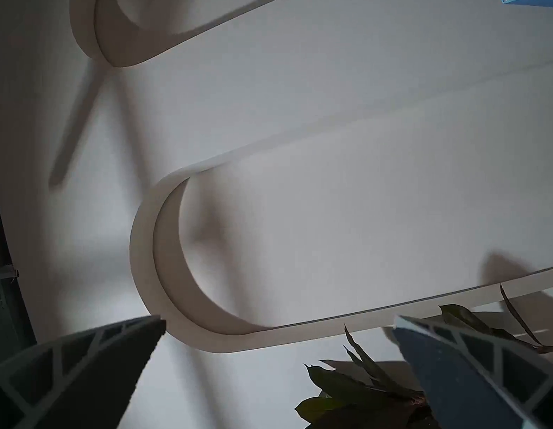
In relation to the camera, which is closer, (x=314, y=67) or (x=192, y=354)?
(x=314, y=67)

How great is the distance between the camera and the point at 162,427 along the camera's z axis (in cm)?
154.7

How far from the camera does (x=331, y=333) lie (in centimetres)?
131.0

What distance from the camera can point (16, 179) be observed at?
1671 mm

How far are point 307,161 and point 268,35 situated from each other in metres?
0.515

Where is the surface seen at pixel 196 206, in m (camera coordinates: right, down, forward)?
(-0.375, -0.041, 1.612)

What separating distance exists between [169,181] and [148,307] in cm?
57.9

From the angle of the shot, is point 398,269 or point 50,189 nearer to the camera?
point 398,269

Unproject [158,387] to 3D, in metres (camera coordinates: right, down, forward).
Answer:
(-0.555, 0.809, 1.529)

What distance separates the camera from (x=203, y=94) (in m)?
1.366

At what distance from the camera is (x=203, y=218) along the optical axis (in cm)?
160.8

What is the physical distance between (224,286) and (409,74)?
118.3 cm

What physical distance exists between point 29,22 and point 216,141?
131.3 centimetres

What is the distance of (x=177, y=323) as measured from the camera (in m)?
1.577

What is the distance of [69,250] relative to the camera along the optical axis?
1.601 meters

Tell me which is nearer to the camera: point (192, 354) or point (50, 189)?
point (192, 354)

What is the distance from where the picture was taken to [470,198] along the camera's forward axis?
1.294 meters

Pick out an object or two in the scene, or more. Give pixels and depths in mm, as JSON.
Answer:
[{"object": "wall", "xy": [277, 318], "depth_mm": 1548}]
